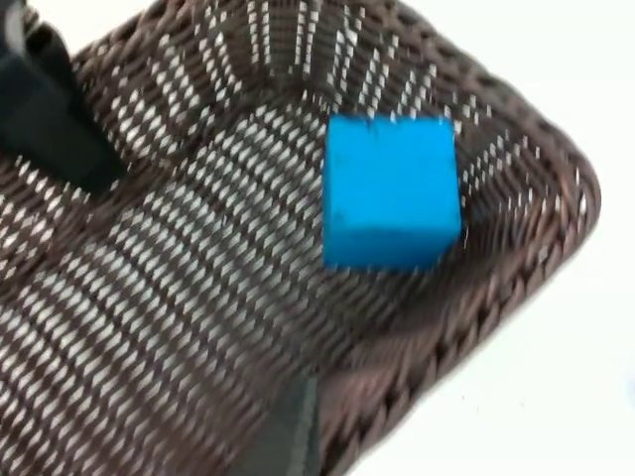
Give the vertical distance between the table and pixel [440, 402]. 0 centimetres.
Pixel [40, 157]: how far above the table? 18 centimetres.
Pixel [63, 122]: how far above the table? 19 centimetres.
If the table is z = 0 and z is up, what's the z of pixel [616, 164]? 0 centimetres.
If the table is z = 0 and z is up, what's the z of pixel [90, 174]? 16 centimetres.
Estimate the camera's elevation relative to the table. 39 centimetres.
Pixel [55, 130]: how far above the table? 19 centimetres.
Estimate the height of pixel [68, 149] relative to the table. 18 centimetres.
